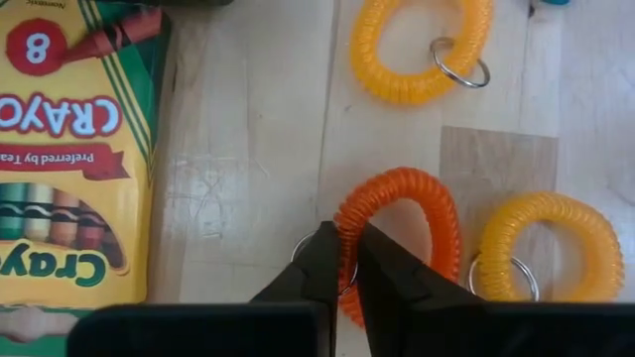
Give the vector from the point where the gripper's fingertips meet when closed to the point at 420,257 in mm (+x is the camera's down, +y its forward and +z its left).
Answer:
(8, 5, -26)

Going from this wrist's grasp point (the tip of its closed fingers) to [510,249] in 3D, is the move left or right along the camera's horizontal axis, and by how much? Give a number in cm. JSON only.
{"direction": "right", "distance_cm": 5.7}

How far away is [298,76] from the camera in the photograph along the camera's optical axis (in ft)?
0.376

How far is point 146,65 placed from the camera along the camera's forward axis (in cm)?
10.2

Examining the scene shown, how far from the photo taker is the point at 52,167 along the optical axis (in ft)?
0.320

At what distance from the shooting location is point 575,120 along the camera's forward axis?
122mm

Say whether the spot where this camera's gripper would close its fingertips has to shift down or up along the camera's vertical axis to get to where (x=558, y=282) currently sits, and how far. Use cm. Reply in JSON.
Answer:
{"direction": "down", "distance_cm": 1.8}

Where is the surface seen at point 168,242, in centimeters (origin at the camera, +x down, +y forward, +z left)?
(2.1, 10.8, 5.1)

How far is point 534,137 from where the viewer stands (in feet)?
0.395

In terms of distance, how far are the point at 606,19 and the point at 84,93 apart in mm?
191

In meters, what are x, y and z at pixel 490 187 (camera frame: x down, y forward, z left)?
(0.002, 0.118, -0.063)

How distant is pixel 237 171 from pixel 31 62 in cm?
7.0

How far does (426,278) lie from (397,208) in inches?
1.90

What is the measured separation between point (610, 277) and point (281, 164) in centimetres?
12.4

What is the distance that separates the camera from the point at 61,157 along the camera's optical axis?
9.8 cm

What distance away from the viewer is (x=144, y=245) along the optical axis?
10.4cm

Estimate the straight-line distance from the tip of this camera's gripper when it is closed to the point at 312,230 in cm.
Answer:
1.3

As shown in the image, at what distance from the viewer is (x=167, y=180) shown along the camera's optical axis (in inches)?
4.30

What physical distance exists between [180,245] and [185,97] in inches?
2.00

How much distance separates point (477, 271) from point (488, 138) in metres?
0.049

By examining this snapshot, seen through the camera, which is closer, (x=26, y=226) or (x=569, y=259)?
(x=26, y=226)

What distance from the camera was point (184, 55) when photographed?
112mm

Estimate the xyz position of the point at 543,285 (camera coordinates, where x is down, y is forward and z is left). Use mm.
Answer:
(38, 117, -83)

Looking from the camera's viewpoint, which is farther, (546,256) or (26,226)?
(546,256)
